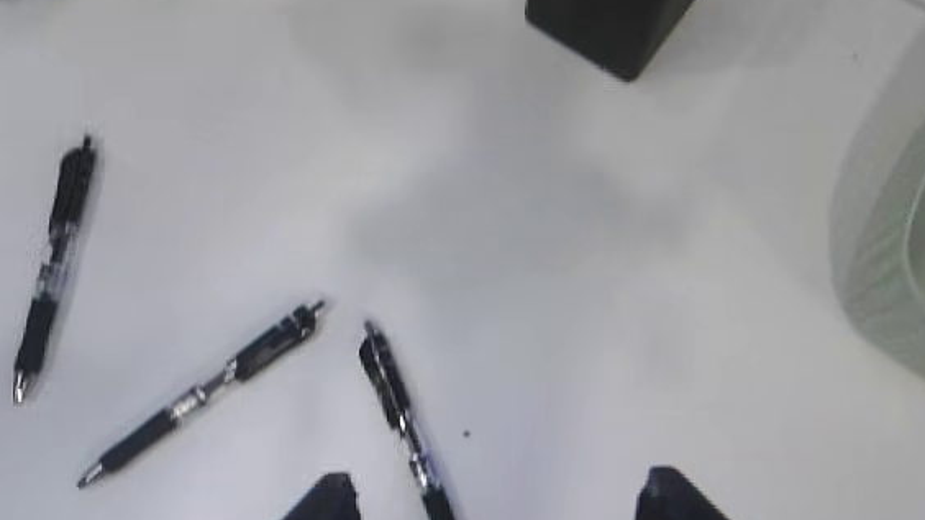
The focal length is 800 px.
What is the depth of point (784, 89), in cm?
45.2
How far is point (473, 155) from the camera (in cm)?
44.1
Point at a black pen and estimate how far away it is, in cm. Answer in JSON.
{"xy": [77, 166], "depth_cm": 42.4}
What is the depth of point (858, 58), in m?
0.46
